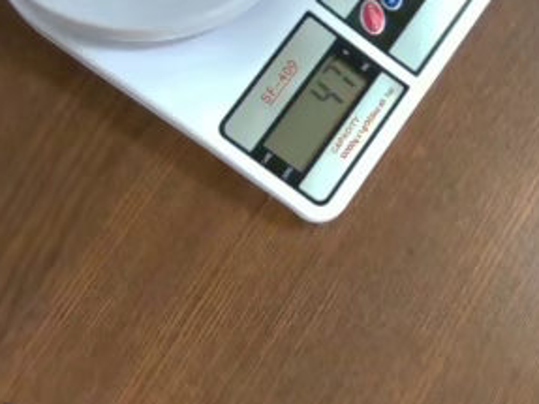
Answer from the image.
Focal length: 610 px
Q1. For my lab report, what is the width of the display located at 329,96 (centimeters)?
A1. 2.1 cm

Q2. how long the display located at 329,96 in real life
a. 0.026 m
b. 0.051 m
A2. b.

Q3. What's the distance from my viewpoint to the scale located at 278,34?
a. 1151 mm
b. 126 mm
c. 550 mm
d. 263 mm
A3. d.

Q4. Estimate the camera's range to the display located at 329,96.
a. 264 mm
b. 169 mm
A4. a.

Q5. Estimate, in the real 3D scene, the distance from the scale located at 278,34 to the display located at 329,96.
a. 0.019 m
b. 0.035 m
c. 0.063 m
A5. b.

